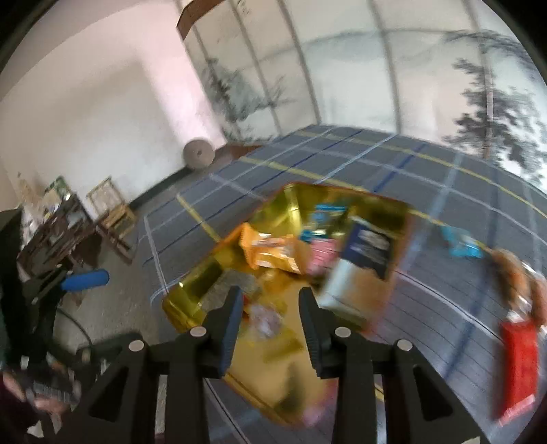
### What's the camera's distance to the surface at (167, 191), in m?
Approximately 2.668 m.

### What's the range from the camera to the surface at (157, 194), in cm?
I'd say 268.6 cm.

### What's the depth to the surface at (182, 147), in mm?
The surface at (182, 147) sits about 2632 mm away.

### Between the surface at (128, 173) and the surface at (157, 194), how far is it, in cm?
I'd say 55.4 cm.

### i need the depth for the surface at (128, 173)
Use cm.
The depth is 231.6 cm.

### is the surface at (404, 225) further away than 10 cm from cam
Yes.

